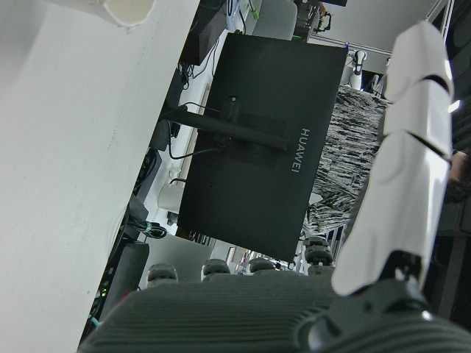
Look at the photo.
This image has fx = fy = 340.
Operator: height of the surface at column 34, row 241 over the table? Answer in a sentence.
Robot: It's 0.0 inches up.
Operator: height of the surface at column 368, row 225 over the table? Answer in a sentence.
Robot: Its height is 11.9 inches.
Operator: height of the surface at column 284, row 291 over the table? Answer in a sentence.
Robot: It's 11.3 inches up.
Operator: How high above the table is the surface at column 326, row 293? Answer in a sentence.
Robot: It's 11.8 inches up.
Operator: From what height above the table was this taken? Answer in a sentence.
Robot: It's 11.1 inches up.
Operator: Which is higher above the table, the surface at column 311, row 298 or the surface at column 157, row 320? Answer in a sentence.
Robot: The surface at column 311, row 298 is higher.
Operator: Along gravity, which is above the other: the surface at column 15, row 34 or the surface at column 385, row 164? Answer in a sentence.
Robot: The surface at column 385, row 164 is higher.
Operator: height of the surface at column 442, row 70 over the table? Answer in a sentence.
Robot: It's 12.4 inches up.
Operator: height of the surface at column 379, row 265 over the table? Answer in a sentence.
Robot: It's 12.1 inches up.
